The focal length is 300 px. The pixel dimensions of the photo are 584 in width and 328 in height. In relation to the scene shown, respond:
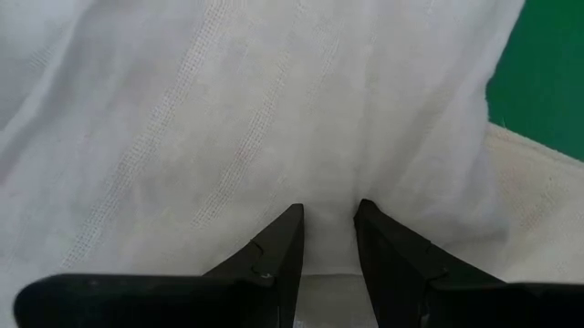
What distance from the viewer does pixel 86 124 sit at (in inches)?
4.05

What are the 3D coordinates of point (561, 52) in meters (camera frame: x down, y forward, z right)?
(-0.038, 0.097, 0.088)

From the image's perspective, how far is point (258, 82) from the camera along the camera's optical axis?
105mm

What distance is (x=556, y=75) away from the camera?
0.10 meters

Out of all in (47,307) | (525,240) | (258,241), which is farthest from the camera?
(525,240)

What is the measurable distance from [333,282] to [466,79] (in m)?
0.09

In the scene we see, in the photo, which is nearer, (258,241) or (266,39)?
(258,241)

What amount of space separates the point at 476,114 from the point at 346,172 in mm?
49

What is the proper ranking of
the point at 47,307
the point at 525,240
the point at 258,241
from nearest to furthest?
the point at 47,307 → the point at 258,241 → the point at 525,240

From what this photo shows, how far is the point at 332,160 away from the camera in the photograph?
0.349 feet

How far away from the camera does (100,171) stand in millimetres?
104

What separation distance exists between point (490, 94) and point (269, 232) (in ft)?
0.29

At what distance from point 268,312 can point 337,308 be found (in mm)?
69

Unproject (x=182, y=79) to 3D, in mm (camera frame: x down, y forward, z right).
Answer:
(-31, 103, -39)

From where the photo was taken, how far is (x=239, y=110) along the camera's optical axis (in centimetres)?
10.5

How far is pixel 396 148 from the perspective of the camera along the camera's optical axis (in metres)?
0.10

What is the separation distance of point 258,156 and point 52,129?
2.98 inches

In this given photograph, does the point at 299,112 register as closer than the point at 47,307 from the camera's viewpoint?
No

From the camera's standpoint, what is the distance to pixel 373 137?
4.17 inches

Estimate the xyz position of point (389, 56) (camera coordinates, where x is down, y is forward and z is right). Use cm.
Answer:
(-3.9, 10.5, 3.4)

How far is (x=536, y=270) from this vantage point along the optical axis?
99 mm

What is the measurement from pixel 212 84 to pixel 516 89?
0.10 metres

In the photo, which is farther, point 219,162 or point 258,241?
point 219,162
